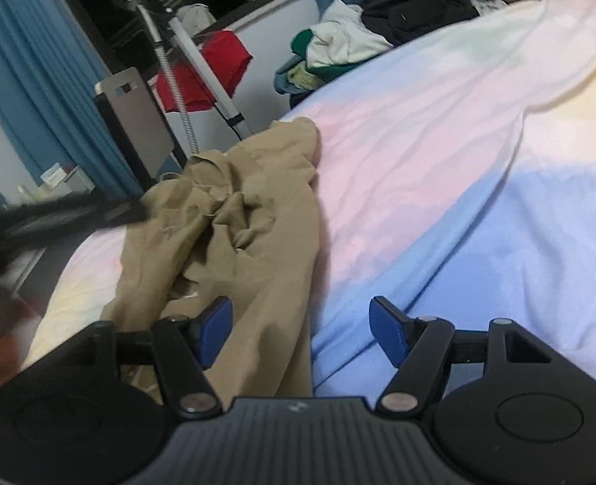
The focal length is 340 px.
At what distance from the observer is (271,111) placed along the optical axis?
61.68 inches

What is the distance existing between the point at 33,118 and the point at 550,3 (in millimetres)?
2252

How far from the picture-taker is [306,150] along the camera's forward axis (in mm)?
362

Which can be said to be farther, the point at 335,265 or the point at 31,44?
the point at 31,44

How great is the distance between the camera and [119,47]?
165.7 centimetres

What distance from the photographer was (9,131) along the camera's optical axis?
1.438 m

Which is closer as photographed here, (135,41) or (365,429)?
(365,429)

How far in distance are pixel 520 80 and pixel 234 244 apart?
35.4 centimetres

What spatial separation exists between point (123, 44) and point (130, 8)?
1103mm

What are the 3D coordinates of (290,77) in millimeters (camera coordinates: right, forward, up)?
(-31, 1275, 664)

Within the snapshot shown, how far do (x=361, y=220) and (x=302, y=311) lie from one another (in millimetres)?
96

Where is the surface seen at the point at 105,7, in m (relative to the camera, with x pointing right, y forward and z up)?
(-1.117, 1.399, 1.331)

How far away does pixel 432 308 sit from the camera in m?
0.181

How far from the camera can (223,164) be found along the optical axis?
371 millimetres

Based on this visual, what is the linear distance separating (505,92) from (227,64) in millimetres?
1075

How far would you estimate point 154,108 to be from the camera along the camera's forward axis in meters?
1.108

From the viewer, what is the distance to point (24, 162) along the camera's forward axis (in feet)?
5.103

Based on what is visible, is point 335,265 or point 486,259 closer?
point 486,259

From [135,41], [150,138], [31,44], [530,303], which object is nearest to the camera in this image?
[530,303]

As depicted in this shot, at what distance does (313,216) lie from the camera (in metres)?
0.289

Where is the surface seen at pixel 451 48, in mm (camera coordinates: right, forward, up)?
(225, 408, 279)

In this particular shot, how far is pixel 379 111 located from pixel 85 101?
1.693 m

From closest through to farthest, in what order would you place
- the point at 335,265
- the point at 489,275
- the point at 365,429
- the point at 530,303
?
1. the point at 365,429
2. the point at 530,303
3. the point at 489,275
4. the point at 335,265
